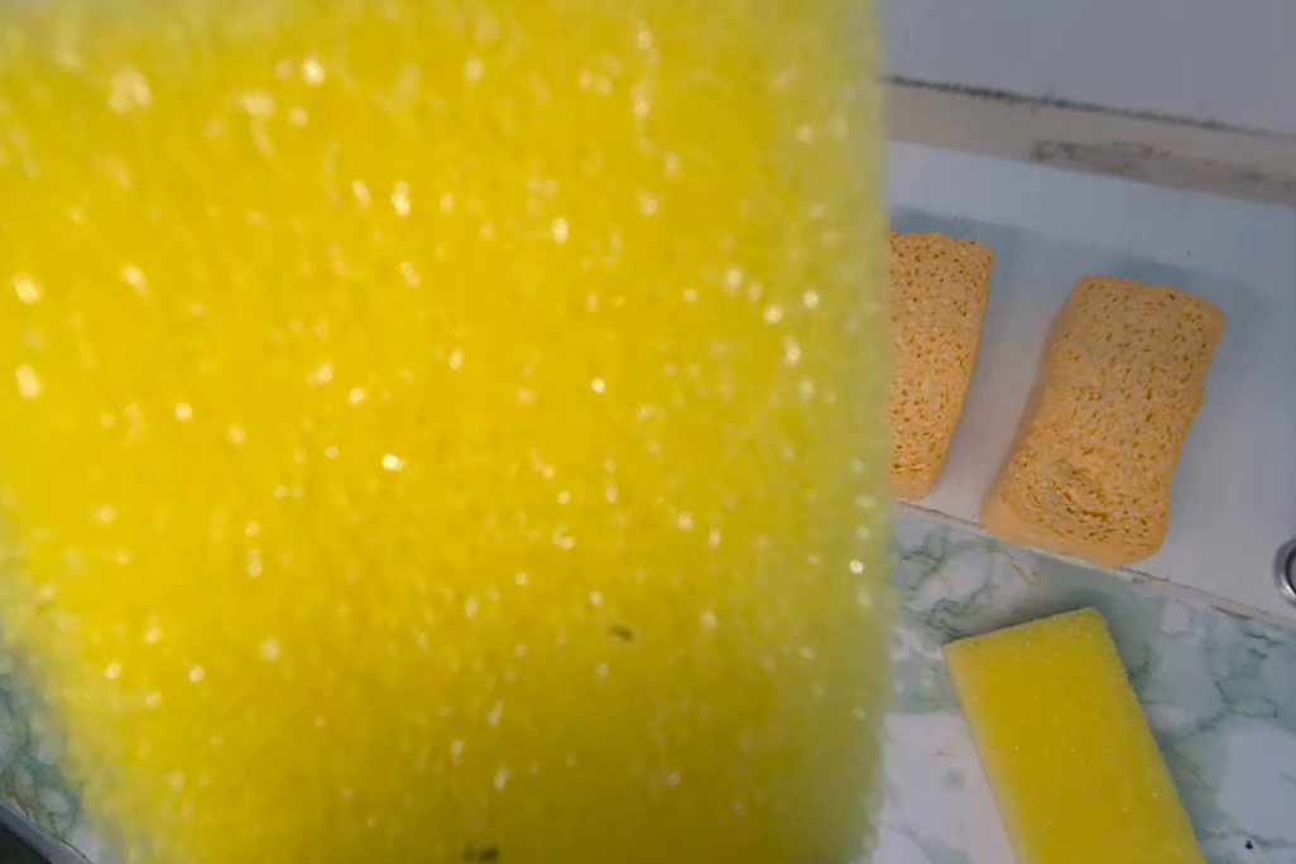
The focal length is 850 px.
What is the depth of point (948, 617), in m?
0.42
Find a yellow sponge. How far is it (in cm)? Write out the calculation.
Location: (1100, 831)
Opposite edges: (998, 801), (1156, 745)
Size in the image = sqrt((1156 - 998)**2 + (801 - 745)**2) = 168 px
Actual size ~ 7.0 cm
Depth = focal length * actual size / size in the image = 850 * 7.0 / 168 = 35.4 cm
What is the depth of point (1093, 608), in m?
0.41
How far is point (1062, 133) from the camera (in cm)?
13.1
